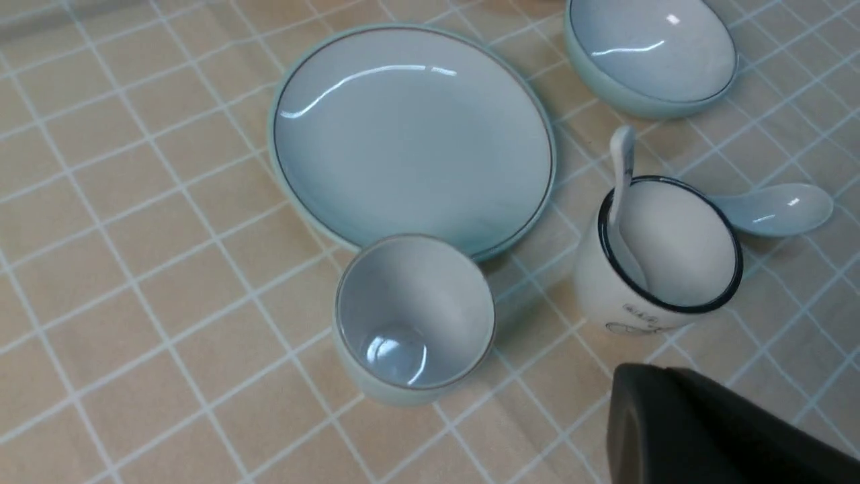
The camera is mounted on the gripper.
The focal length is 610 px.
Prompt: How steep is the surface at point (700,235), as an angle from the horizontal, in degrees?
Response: around 73 degrees

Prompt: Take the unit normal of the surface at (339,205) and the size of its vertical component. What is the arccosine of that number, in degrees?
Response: around 16 degrees

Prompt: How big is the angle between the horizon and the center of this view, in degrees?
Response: around 60 degrees

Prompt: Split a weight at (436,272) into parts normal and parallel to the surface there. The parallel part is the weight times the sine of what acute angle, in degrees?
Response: around 80 degrees

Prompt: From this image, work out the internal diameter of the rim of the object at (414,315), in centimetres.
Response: around 6.7 cm

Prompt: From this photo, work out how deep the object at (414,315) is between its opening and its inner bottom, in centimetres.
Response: around 7.2 cm

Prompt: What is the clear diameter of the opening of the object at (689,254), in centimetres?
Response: around 7.1 cm

